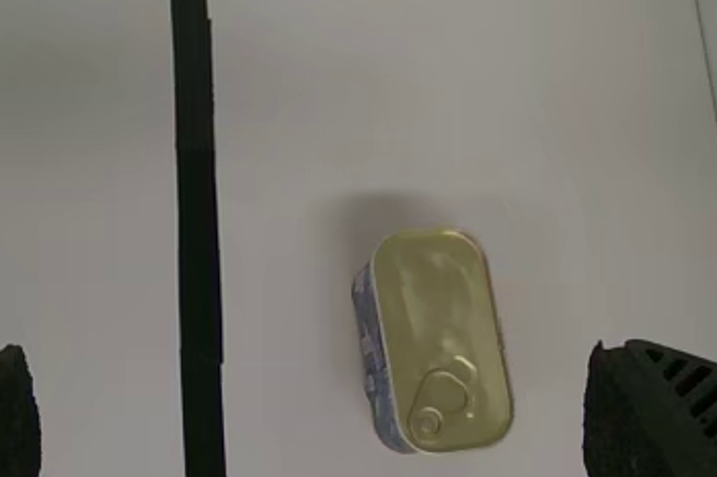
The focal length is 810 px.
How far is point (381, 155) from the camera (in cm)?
42.1
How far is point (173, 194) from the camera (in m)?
0.387
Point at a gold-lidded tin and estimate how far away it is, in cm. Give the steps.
Position in the image: (424, 301)
Edge pixels: (411, 230), (448, 451)
Span in pixels = sqrt((448 - 411)**2 + (451 - 230)**2) = 224 px
Actual span ~ 9.9 cm
Distance = focal length * actual span / span in pixels = 810 * 9.9 / 224 = 35.8 cm
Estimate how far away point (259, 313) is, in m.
0.386
